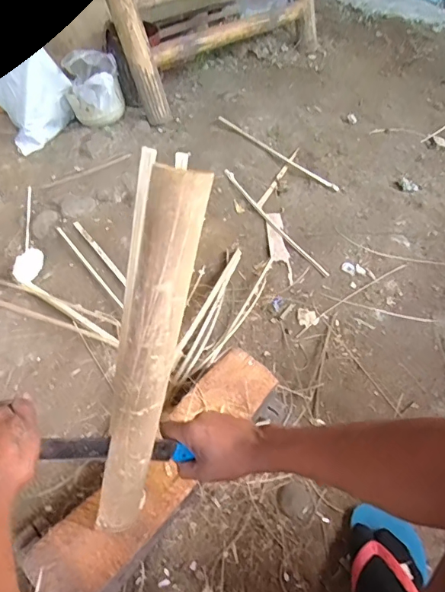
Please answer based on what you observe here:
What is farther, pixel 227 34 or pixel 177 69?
pixel 177 69

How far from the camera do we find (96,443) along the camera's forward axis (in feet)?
1.627

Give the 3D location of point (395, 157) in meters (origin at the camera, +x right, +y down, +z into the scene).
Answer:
(0.589, -0.472, 1.515)

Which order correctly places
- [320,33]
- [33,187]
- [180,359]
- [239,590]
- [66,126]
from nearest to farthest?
1. [239,590]
2. [180,359]
3. [33,187]
4. [66,126]
5. [320,33]

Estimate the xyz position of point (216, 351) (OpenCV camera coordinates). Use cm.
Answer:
(-1.3, 11.3, 90.9)

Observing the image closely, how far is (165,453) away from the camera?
517mm

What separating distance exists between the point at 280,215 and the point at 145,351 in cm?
88.6

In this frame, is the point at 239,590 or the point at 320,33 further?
the point at 320,33

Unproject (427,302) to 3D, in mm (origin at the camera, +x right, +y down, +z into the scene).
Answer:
(496, 16, 1076)

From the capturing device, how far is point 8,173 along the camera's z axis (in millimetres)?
1317

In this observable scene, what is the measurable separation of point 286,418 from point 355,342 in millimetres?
251

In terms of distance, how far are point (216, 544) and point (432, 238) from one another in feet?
3.238

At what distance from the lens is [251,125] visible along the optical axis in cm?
151.2

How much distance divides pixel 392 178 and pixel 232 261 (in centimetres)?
69.1

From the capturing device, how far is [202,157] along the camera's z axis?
1.392 meters

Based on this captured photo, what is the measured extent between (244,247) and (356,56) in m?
1.334

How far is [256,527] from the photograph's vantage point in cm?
69.7

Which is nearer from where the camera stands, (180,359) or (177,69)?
(180,359)

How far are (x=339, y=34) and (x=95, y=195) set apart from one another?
5.084 ft

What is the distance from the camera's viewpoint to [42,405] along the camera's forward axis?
0.824 metres

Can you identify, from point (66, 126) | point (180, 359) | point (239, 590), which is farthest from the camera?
point (66, 126)

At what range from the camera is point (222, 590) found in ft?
2.085

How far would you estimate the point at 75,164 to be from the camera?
1321mm
